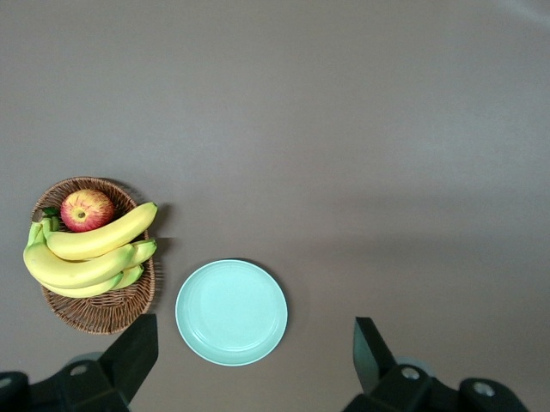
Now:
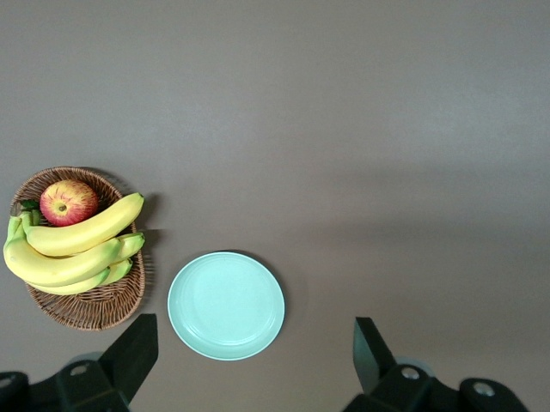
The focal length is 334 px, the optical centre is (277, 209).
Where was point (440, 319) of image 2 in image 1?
[436, 328]
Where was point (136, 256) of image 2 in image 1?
[147, 262]
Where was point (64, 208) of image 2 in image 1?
[83, 215]
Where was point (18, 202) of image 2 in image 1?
[39, 209]
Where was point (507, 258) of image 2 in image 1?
[498, 270]
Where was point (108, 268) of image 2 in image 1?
[122, 272]
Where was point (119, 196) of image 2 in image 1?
[134, 205]
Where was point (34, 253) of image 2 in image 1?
[53, 257]
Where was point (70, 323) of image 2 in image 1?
[80, 326]
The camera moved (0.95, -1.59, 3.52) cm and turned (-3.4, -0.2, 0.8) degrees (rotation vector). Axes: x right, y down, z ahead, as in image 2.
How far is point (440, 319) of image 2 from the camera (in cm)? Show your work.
Same point in image 1: (436, 328)
Lens distortion: small
With the camera's turn undone = (436, 328) rotated by (3.4, 0.2, -0.8) degrees = (436, 304)
Disparity in y = 304 - 319 = -15 px
Pixels from centre = 304 - 209 = 95 px
Depth = (focal length · move down - pixels from centre · move ahead) / disparity = (334 · (-1.59) - 95 · 3.52) / (-15) = (-531.06 - 334.4) / (-15) = -865.46 / (-15) = 57.7 cm
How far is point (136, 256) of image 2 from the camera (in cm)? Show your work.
Same point in image 1: (147, 262)
Lens distortion: small
With the camera's turn undone = (147, 262) rotated by (3.4, 0.2, -0.8) degrees = (150, 244)
Disparity in x = 150 - 136 = 14 px
Pixels from centre = 150 - 277 = -127 px
Depth = (focal length · move right - pixels from centre · move ahead) / disparity = (334 · 0.95 - (-127) · 3.52) / 14 = (317.3 - (-447.04)) / 14 = 764.34 / 14 = 54.6 cm
